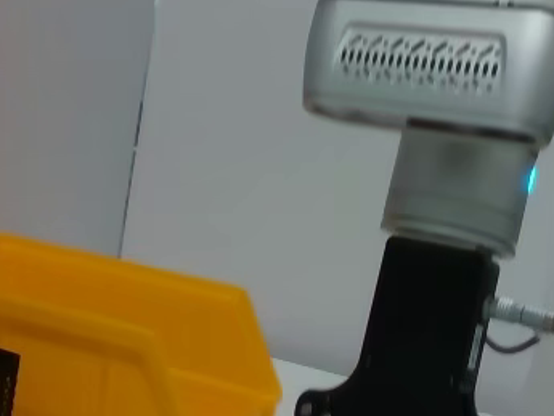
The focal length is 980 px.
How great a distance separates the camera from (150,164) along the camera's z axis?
3.094 feet

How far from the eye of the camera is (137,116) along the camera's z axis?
3.082 feet

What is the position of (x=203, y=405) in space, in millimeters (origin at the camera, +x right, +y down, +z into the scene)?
(-46, 123, 610)

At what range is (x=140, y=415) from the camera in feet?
1.62

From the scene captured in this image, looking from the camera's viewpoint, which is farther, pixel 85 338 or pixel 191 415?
pixel 191 415

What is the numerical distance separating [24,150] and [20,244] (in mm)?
139

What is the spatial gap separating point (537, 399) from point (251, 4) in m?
2.00

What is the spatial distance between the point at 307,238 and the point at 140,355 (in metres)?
0.44

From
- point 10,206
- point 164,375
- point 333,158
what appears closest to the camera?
point 164,375

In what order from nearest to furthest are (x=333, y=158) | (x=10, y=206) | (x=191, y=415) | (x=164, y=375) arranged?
(x=164, y=375)
(x=191, y=415)
(x=10, y=206)
(x=333, y=158)

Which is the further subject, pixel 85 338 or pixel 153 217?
pixel 153 217

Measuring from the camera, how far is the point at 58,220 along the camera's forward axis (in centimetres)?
83.6

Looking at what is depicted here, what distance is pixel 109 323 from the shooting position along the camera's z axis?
0.49 meters

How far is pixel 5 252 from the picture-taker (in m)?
0.65

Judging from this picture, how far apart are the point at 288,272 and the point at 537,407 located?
6.251 feet

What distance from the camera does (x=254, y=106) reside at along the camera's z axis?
914 millimetres

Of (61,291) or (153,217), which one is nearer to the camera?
(61,291)

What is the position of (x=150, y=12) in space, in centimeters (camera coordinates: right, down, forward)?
(-12.0, -18.5, 92.1)

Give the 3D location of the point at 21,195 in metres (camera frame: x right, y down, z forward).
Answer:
(-0.202, -0.010, 0.773)

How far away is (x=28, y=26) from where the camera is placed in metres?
0.74

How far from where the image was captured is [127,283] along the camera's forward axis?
0.62 meters

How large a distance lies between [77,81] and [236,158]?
17.5 centimetres

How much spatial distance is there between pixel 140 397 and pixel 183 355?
0.13 m
